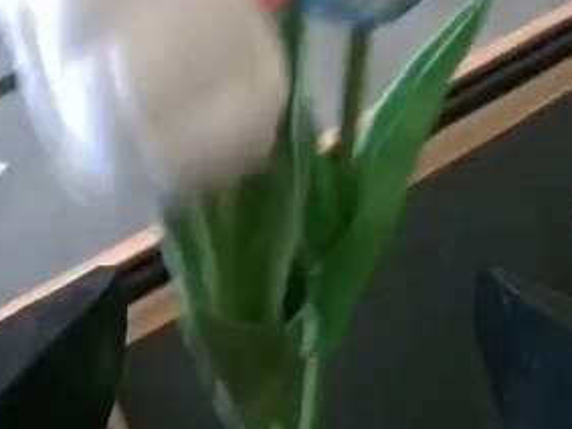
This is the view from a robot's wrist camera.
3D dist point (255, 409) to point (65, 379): 4.5 inches.
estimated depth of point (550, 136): 17.9 inches.
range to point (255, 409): 7.3 inches.
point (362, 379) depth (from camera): 15.1 inches.
